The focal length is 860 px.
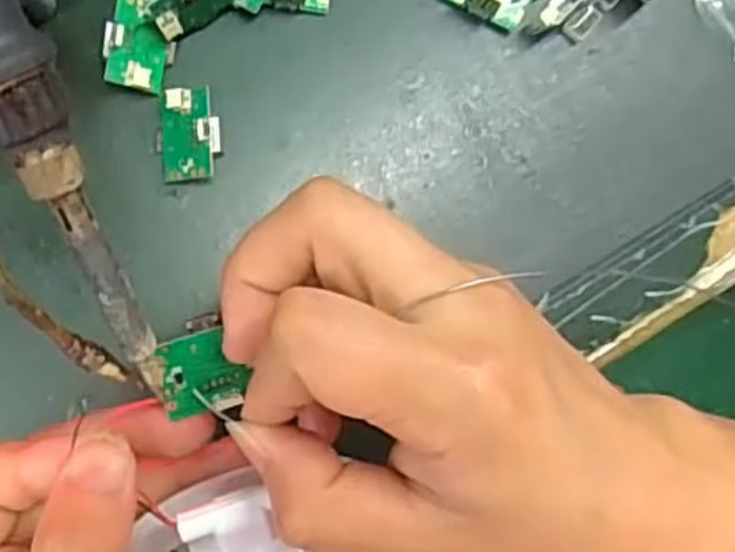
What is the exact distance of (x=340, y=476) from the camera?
195mm

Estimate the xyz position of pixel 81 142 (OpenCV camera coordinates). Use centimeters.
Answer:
(-10.2, -4.7, 30.1)

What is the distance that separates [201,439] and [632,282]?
17.9 centimetres

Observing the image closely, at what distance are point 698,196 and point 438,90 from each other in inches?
4.09

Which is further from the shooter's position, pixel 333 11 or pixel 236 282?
pixel 333 11

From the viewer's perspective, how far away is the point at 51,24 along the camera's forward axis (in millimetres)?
299

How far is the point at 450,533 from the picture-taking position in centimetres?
19.1

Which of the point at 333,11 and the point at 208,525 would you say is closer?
the point at 208,525

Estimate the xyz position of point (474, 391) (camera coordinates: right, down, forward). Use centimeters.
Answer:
(2.1, 2.3, 17.7)

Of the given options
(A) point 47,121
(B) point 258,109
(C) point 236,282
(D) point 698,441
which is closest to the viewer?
(A) point 47,121

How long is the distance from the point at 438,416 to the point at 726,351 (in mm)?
976

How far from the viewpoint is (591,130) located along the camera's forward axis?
32.3 centimetres

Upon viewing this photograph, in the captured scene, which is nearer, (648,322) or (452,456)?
(452,456)

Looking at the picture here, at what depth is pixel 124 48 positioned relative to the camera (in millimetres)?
292

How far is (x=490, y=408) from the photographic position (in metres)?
0.178

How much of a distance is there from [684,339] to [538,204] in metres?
0.843

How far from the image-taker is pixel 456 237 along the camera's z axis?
316 millimetres

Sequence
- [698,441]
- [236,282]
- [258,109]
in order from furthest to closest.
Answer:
[258,109] → [698,441] → [236,282]

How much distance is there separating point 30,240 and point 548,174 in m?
0.187

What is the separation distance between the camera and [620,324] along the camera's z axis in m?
0.323

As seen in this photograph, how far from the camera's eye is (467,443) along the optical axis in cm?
17.9

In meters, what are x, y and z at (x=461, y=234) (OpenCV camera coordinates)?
(0.034, -0.015, 0.316)
